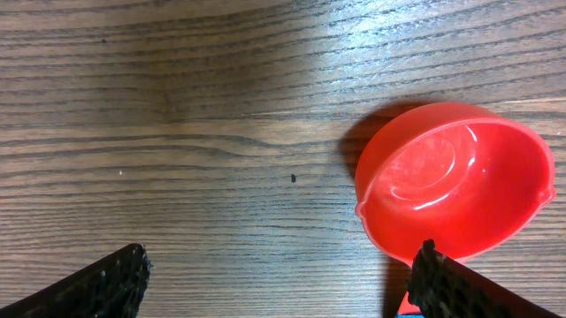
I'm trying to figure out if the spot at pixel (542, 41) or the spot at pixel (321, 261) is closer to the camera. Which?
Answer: spot at pixel (542, 41)
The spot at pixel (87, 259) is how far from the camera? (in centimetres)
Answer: 15.6
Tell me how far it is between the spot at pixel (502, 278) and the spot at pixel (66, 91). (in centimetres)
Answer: 23.4
